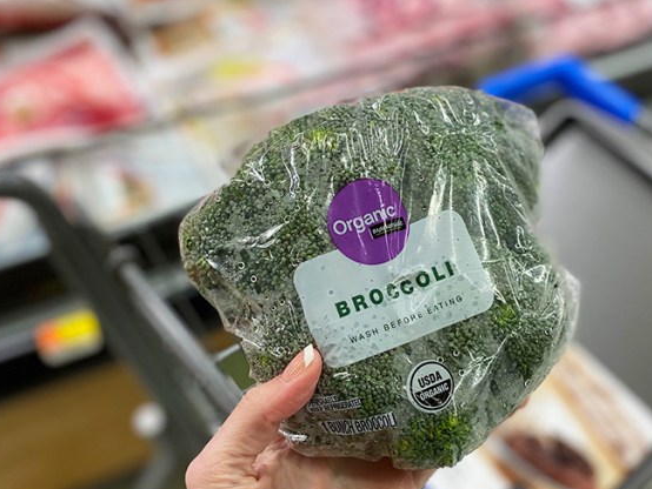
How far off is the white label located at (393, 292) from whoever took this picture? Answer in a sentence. The distance from the camera to the white label located at (393, 292) comes out to 46.3 cm.
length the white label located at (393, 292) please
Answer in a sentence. The length of the white label located at (393, 292) is about 7.8 cm.
